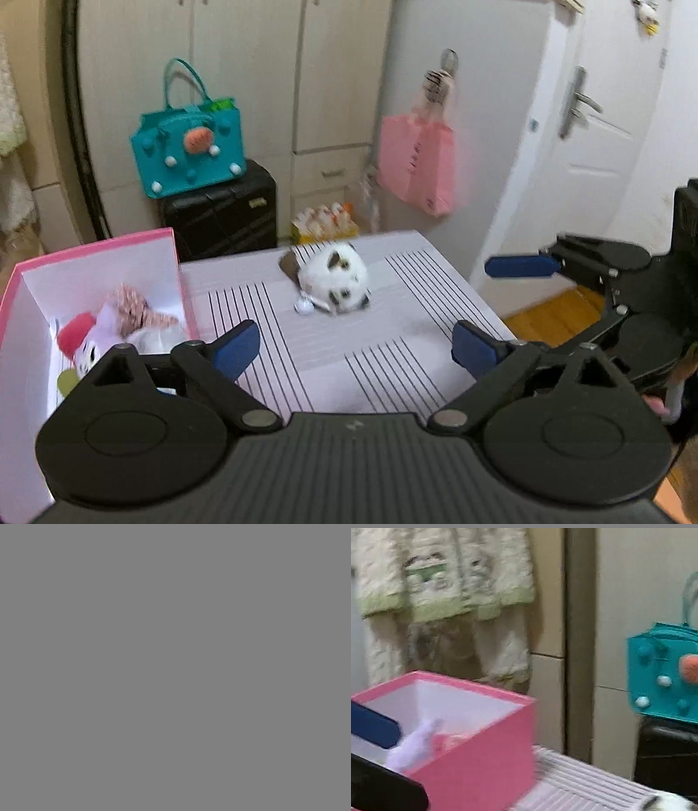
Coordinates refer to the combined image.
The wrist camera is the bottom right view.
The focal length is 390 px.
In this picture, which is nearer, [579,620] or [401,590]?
[401,590]

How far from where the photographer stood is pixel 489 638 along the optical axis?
4.523 ft

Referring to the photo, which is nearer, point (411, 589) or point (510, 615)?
point (411, 589)

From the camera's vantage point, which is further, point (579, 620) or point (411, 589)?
point (579, 620)

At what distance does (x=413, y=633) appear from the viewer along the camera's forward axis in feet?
5.34

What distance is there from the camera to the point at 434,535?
41.38 inches

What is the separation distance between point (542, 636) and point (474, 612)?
0.30 m

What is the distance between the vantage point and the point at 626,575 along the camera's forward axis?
41.81 inches

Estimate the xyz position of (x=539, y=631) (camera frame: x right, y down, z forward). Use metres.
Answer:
(0.049, -0.135, 1.410)

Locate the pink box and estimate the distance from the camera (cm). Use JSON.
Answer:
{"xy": [470, 768], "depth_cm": 34.9}

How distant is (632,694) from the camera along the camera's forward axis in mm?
943

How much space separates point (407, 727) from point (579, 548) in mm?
818

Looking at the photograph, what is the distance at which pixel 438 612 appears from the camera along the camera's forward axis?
1.09 m

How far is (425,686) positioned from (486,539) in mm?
798

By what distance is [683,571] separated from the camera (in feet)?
3.19

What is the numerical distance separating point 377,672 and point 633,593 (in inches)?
29.71

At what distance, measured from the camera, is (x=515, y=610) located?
1356 millimetres

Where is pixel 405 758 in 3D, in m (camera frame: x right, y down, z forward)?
(-0.120, 0.085, 0.378)
